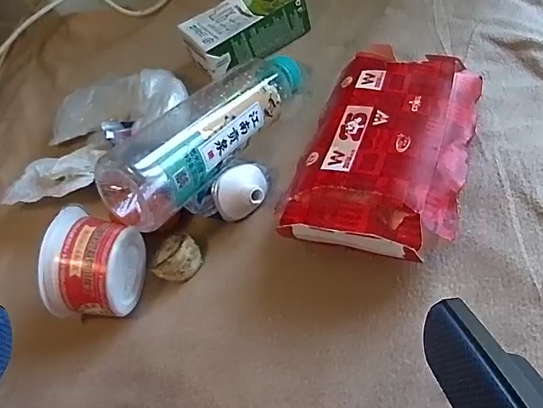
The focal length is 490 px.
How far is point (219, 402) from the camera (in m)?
0.233
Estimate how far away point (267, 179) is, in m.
0.320
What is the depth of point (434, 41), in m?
0.363
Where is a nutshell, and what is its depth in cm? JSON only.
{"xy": [177, 256], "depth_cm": 29.2}
